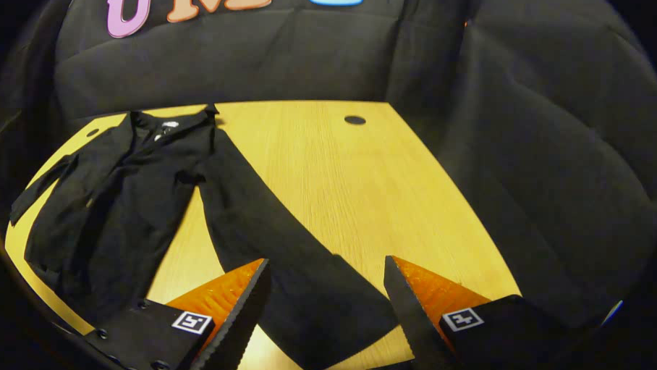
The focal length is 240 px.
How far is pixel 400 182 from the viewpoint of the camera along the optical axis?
1.254 feet

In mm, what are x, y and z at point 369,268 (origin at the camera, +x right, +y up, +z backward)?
(46, -106, -248)

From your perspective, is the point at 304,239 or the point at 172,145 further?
the point at 172,145

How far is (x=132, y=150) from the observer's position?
0.39m

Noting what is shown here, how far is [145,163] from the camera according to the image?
1.192ft

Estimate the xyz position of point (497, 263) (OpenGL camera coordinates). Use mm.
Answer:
(231, -121, -248)

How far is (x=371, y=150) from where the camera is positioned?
0.46 metres

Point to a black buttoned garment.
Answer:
(111,211)

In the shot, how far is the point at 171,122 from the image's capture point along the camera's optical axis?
0.50 metres

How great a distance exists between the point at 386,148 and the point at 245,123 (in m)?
0.33

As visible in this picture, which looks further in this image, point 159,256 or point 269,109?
point 269,109

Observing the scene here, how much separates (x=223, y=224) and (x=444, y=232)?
0.966 feet

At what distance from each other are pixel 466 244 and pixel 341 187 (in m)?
0.21

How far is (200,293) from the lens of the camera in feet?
0.31

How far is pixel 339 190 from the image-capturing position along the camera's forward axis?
1.166 feet

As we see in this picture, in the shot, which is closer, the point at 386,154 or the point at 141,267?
the point at 141,267

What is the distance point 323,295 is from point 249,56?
770 mm

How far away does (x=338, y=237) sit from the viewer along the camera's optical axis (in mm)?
283

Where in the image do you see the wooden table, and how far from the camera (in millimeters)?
[365, 189], 361 millimeters
